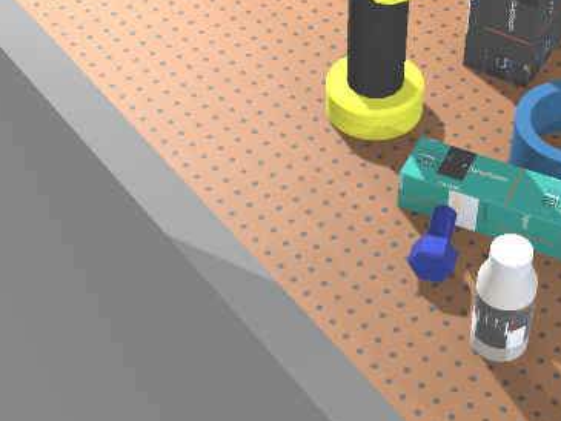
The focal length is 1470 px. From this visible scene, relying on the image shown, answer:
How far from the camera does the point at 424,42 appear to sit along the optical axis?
131.1 cm

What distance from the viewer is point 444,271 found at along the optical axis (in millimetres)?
1103

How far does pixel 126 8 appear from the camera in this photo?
134.7 cm

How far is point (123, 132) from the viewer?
581 millimetres
